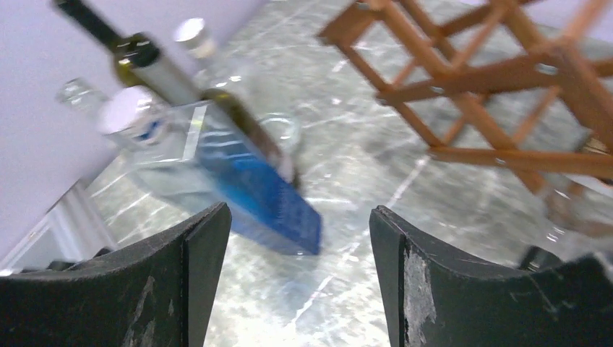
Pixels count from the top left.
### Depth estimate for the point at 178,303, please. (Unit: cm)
9.4 centimetres

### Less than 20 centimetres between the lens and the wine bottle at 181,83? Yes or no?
no

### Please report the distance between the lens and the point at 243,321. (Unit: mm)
423 millimetres

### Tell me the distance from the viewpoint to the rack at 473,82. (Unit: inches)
10.3 inches

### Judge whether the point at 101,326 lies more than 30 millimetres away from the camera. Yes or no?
yes

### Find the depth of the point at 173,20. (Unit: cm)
61.0 centimetres

